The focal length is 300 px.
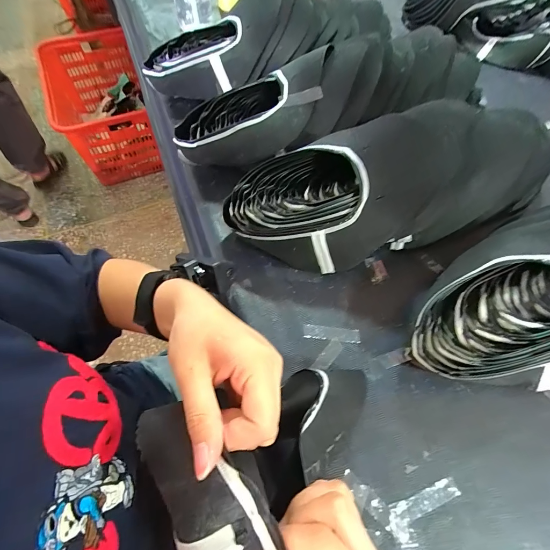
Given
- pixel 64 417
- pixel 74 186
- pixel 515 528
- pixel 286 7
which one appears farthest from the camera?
pixel 74 186

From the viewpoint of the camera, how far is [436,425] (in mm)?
326

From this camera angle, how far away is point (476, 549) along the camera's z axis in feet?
0.913

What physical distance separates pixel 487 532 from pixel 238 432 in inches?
11.26

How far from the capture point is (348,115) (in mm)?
408

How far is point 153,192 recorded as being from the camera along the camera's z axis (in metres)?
1.450

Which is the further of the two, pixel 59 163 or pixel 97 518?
pixel 59 163

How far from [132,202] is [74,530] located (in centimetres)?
144.5

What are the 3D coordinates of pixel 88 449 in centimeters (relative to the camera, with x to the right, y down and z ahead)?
(-13.5, 12.6, 21.7)

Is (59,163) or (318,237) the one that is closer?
(318,237)

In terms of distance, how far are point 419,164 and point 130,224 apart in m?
1.348

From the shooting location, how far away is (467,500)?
296 millimetres

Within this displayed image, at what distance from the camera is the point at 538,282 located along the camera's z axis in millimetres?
337

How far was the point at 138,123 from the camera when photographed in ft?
4.112

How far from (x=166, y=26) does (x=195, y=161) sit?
0.475 meters

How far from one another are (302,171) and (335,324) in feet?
0.653

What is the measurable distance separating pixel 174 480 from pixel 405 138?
35.7cm

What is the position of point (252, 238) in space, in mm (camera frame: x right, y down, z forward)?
(-28, -45, 366)

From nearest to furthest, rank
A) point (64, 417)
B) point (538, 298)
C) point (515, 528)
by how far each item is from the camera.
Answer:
point (64, 417), point (515, 528), point (538, 298)

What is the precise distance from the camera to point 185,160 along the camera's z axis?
0.469 m

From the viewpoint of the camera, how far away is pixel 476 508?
29.3cm

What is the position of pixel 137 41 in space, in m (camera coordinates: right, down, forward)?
(-0.377, -0.643, 0.806)

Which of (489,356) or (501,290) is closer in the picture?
(489,356)
